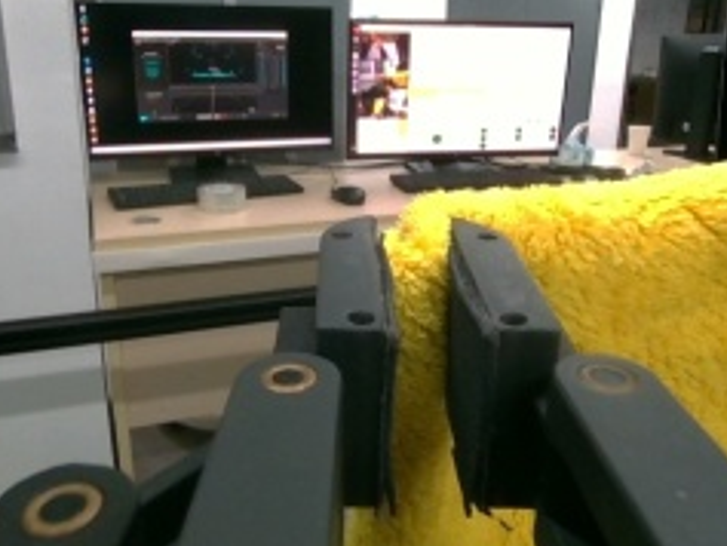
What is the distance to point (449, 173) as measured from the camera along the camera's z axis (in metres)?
1.75

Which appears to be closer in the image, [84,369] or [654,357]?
[654,357]

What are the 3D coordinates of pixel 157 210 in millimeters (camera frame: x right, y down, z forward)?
(-431, -132, 1374)

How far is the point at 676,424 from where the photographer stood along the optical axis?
6.4 cm

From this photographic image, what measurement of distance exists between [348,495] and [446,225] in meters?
0.05

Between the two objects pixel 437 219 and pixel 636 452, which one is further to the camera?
pixel 437 219

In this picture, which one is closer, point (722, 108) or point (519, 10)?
point (722, 108)

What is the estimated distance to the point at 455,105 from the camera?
5.720 feet

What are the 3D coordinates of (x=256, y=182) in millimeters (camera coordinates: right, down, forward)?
(-258, -217, 1579)

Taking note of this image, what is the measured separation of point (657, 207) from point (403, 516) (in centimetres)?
6.8

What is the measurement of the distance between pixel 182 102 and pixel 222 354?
0.61 meters

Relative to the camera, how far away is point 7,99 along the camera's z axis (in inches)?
41.09

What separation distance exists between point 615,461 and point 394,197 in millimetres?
1501

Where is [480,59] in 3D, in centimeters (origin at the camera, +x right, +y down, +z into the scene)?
(30.1, -55.5, 171.2)

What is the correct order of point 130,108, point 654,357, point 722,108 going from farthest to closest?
point 130,108
point 722,108
point 654,357

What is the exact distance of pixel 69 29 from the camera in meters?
1.06

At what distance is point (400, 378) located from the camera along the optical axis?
98mm

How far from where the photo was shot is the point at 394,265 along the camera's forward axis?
10.5 cm

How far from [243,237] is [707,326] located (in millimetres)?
1193

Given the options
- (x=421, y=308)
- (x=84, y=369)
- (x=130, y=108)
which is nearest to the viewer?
(x=421, y=308)

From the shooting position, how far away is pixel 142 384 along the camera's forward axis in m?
1.34

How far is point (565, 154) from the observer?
1.89 metres

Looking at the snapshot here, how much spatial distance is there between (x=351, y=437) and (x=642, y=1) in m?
6.36
